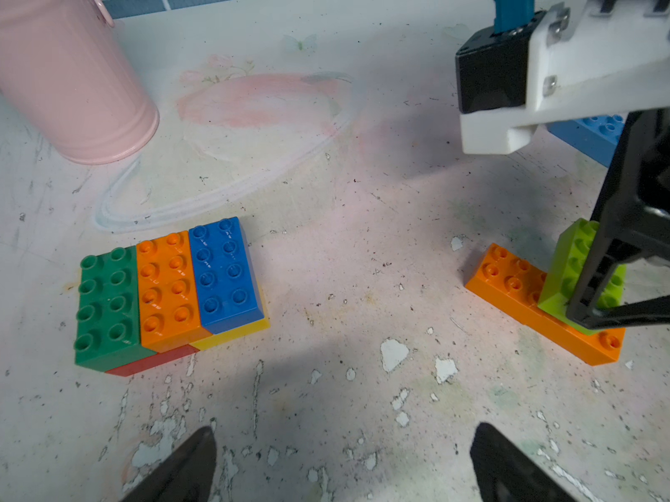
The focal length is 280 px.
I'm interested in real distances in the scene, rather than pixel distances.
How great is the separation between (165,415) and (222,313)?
0.244 ft

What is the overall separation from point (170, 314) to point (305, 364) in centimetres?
8.5

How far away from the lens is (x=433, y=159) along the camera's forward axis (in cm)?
26.4

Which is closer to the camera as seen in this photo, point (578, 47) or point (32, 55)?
point (578, 47)

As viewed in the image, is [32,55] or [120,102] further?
[120,102]

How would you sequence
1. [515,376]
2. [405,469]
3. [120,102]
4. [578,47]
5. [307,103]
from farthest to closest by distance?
[307,103] > [120,102] > [515,376] > [405,469] > [578,47]

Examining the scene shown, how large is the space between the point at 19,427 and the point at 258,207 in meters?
0.198

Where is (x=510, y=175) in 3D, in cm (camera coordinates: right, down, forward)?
(15.9, -6.3, 25.5)

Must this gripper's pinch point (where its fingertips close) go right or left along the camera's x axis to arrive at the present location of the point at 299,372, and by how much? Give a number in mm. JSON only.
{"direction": "left", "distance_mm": 26}

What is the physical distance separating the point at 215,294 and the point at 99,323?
0.063 metres

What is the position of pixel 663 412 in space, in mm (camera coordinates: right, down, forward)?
(212, 97, 168)

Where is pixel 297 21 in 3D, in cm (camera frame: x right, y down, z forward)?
(-4.6, -26.4, 36.7)

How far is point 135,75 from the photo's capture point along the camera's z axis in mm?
260

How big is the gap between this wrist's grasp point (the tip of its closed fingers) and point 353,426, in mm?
88

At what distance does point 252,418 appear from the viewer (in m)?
0.170

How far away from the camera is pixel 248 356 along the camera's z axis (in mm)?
187

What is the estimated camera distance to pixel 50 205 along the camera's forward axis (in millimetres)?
245

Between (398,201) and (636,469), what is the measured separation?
22.2 cm

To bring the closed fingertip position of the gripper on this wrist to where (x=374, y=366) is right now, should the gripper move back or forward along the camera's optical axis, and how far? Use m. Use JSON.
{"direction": "forward", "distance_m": 0.090}

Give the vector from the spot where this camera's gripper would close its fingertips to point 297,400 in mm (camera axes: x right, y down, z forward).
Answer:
(-27, 33, 82)

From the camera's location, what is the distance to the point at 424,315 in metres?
0.197

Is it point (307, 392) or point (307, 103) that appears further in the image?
point (307, 103)

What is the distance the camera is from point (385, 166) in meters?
0.260

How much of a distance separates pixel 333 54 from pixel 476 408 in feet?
1.169

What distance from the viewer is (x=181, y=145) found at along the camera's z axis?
0.272 meters

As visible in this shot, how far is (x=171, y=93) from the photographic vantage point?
306mm

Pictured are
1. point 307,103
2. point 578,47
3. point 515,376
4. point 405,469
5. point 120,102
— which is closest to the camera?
point 578,47
